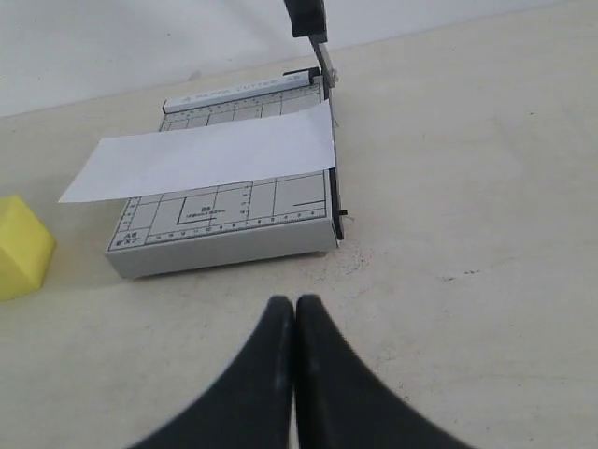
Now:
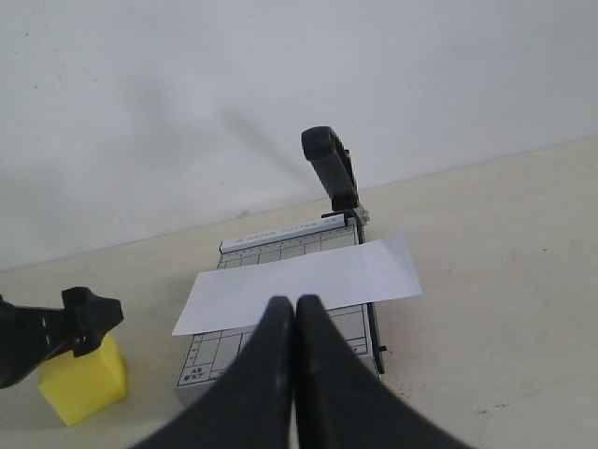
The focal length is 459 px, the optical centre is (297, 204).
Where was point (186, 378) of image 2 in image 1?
[118, 243]
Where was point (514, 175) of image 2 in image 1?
[504, 35]
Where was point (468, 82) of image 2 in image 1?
out of view
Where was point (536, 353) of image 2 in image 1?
[513, 219]
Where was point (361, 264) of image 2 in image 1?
[325, 125]
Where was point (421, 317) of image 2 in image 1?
[388, 184]
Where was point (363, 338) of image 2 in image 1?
[323, 201]
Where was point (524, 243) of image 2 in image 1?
[509, 107]
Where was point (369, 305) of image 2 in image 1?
[331, 170]
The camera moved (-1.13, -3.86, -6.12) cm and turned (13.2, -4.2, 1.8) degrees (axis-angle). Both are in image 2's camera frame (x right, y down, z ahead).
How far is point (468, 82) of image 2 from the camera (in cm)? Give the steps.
Same point in image 1: out of view, so can't triangulate
Depth: about 59.5 cm
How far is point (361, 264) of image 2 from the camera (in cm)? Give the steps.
Same point in image 1: (325, 125)
Lens distortion: small
With the camera's turn undone = (325, 125) rotated by (-13.2, 4.2, -1.8) degrees = (358, 230)
Shift in y = 230 - 264 = -34 px
Pixels from centre = 230 - 204 = 26 px
Depth = (focal length * move down - pixels from centre * move ahead) / shift = (459 * (-3.86) - 26 * (-6.12)) / (-34) = (-1771.74 - (-159.12)) / (-34) = -1612.62 / (-34) = 47.4 cm
